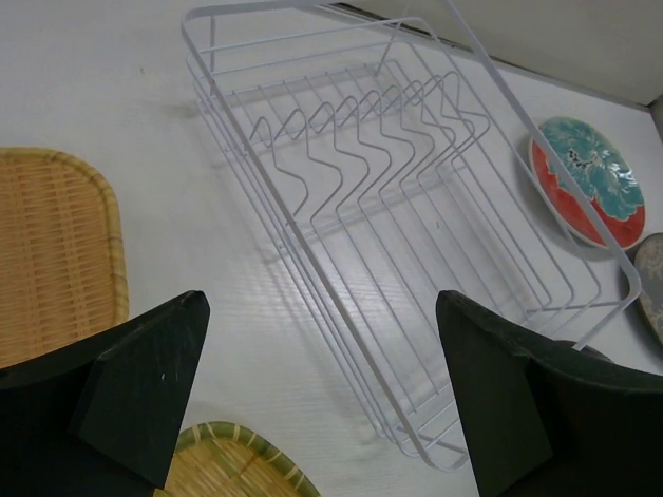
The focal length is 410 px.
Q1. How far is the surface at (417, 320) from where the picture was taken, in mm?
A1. 436 millimetres from the camera.

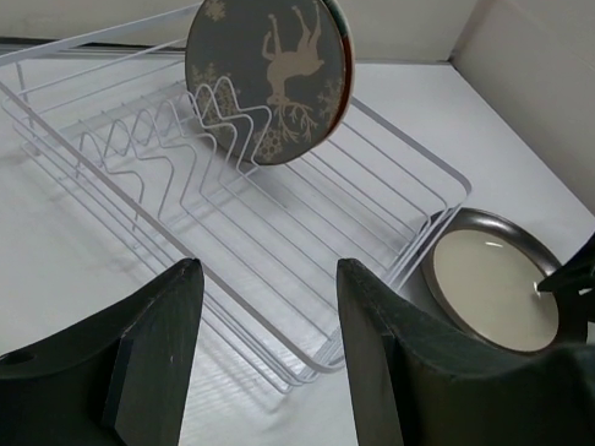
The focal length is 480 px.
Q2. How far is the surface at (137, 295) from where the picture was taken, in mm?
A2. 109 millimetres from the camera.

